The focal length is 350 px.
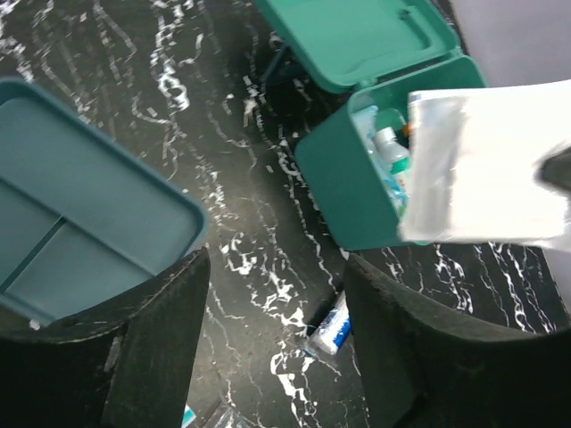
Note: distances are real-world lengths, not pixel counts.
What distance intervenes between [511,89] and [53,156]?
35.3 cm

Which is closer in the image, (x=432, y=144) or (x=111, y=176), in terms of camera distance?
(x=432, y=144)

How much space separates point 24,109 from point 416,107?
1.083 feet

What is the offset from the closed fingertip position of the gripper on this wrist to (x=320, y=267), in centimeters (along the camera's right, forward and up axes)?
(5.1, 26.8, -4.1)

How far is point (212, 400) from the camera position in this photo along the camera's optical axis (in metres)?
0.34

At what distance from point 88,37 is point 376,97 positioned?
30.6 cm

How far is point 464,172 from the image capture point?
188mm

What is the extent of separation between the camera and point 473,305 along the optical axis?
516 mm

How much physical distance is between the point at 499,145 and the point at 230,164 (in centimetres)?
27.0

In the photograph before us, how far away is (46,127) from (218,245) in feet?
0.63

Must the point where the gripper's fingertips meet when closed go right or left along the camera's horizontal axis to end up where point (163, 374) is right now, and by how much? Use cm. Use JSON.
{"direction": "left", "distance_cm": 3.0}

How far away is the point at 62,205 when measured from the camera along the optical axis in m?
0.31

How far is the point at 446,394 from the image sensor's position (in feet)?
0.20

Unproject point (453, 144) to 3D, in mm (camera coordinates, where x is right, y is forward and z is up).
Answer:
(93, 186, 39)

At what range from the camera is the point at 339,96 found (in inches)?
18.60

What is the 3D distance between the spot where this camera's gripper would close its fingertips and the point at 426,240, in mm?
112

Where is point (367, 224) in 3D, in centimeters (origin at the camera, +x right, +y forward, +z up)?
(9.0, 35.8, -0.8)

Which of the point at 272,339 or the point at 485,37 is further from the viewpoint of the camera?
the point at 485,37

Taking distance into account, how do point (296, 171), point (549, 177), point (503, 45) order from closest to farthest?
1. point (549, 177)
2. point (296, 171)
3. point (503, 45)

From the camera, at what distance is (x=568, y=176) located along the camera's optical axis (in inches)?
6.99

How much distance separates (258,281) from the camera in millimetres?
381

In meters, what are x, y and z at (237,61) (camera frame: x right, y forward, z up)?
(-0.049, 0.415, 0.184)

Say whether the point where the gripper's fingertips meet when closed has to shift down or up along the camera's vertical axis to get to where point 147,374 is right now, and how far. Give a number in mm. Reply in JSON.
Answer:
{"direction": "down", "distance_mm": 20}

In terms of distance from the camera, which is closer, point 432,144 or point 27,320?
point 432,144

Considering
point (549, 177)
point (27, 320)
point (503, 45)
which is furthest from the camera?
point (503, 45)

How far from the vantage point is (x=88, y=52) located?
0.34 meters

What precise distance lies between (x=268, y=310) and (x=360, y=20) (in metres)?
0.35
